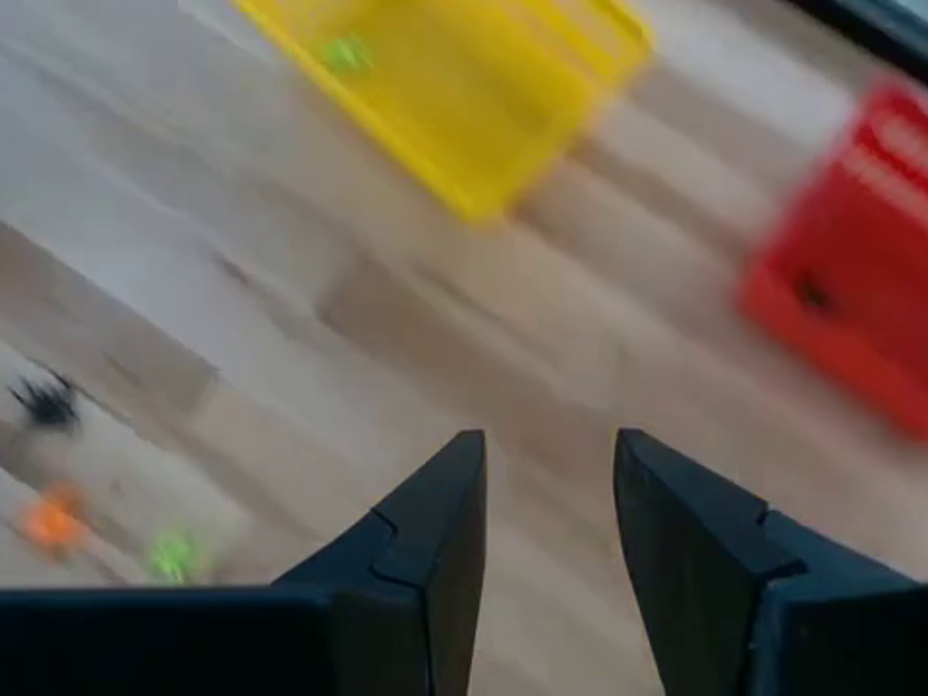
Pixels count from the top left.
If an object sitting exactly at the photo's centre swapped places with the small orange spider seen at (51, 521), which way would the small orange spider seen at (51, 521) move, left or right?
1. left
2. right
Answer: 2
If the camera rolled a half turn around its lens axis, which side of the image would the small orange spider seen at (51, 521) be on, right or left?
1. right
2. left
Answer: 1
